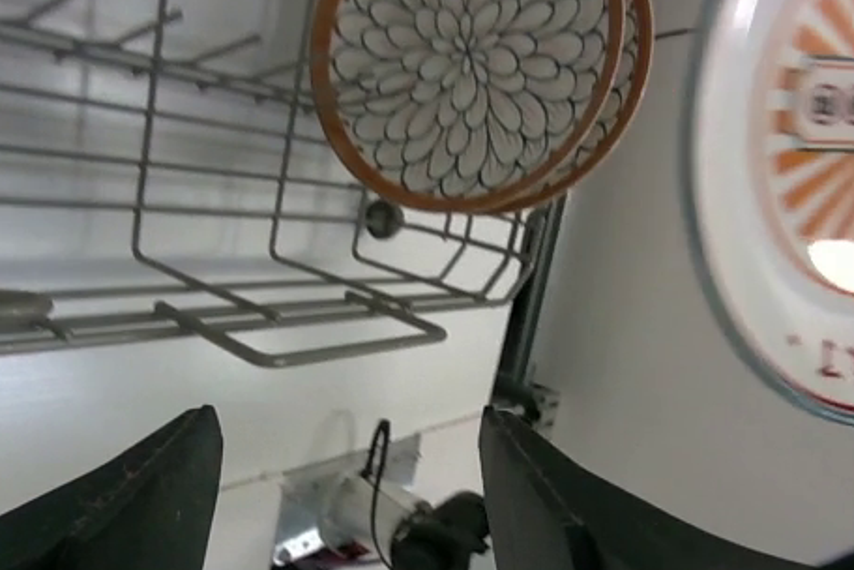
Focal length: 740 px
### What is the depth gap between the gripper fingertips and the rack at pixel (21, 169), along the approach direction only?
~23.8 cm

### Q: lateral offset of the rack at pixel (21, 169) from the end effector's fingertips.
18.5 cm left

